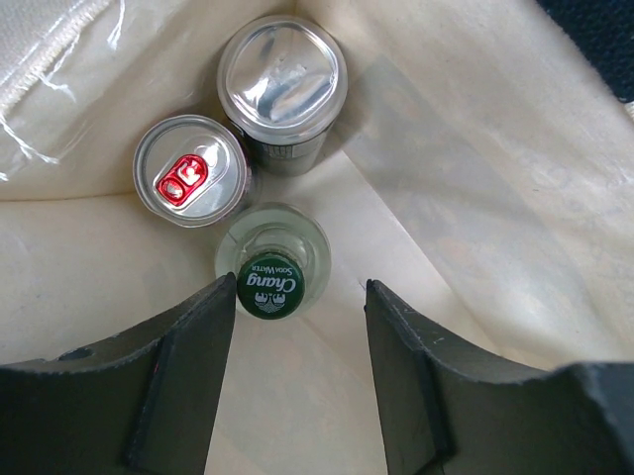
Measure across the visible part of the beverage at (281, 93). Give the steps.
True size ≈ 5.3 cm
Edges: (220, 63), (334, 119)
Apparent size = √((334 - 220)² + (119 - 63)²) = 127 px
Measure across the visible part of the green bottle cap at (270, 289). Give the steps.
True size ≈ 2.6 cm
Edges: (270, 252), (270, 319)
Apparent size = 319 - 252 = 67 px
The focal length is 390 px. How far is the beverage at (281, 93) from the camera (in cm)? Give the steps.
Distance = focal length · true size / apparent size = 390 · 5.3 / 127 = 16.3 cm
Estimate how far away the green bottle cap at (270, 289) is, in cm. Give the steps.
Distance = focal length · true size / apparent size = 390 · 2.6 / 67 = 15.1 cm
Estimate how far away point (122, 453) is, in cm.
6.9
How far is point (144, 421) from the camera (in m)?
0.072
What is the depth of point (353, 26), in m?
0.153
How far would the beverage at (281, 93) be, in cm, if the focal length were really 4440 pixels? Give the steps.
Distance = focal length · true size / apparent size = 4440 · 5.3 / 127 = 185.3 cm
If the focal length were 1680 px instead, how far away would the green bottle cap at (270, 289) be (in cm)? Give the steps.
Distance = focal length · true size / apparent size = 1680 · 2.6 / 67 = 65.2 cm
